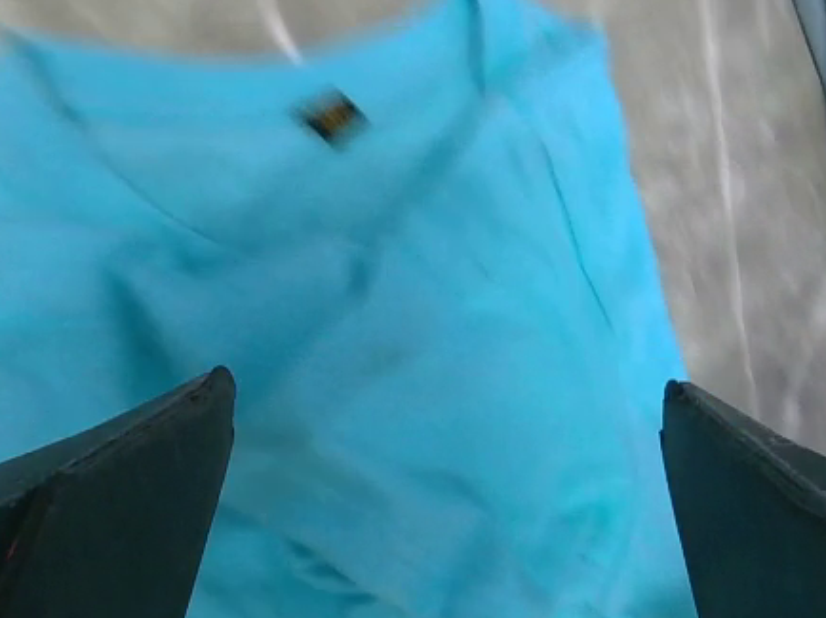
Operator: Would the t-shirt at (391,225) remain out ahead of the end effector after it moves 60 mm forward?
Robot: Yep
Operator: With respect to the gripper, is the t-shirt at (391,225) located on the left or on the right?
Robot: left
